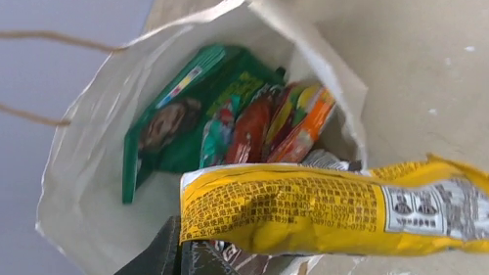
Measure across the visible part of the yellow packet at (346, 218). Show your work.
Real span ≈ 2.8 cm
Opposite edges: (346, 172), (346, 252)
Span in the image = 252 - 172 = 80 px
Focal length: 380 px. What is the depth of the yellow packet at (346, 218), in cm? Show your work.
Distance = focal length * real span / span in the image = 380 * 2.8 / 80 = 13.3 cm
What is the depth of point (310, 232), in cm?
12.4
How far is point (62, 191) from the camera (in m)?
0.331
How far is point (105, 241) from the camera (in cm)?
35.6
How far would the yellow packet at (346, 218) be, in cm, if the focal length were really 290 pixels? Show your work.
Distance = focal length * real span / span in the image = 290 * 2.8 / 80 = 10.2 cm
